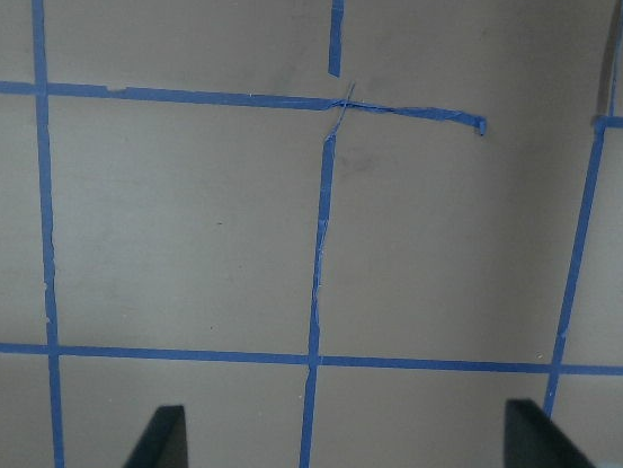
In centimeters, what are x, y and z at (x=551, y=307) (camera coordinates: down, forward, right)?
(6.9, 50.1, 22.8)

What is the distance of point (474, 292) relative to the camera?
49.4 centimetres

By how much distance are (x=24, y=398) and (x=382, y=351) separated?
348 mm

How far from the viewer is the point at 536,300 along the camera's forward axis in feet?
1.637

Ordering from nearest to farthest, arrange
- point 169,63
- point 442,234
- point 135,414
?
point 169,63, point 442,234, point 135,414

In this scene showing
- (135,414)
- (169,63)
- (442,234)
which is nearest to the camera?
(169,63)

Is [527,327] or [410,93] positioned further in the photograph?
[527,327]

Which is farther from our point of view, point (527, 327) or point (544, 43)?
point (527, 327)

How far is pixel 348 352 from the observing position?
0.503 m

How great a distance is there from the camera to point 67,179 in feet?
1.477

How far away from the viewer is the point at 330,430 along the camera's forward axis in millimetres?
523

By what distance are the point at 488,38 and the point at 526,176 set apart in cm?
12.4

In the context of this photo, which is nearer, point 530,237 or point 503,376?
point 530,237

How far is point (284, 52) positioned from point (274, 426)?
1.157 ft

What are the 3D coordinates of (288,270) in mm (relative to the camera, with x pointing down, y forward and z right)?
(33, 480, -21)

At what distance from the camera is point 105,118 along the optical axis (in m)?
0.439

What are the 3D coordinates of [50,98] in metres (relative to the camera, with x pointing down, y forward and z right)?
(-0.114, 0.433, -0.219)

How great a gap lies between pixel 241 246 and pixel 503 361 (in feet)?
0.907

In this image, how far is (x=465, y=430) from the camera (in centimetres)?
53.0

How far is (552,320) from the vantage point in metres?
0.505

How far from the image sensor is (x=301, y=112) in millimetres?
446

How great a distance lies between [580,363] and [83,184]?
49.7 cm

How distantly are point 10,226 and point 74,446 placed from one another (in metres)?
0.226
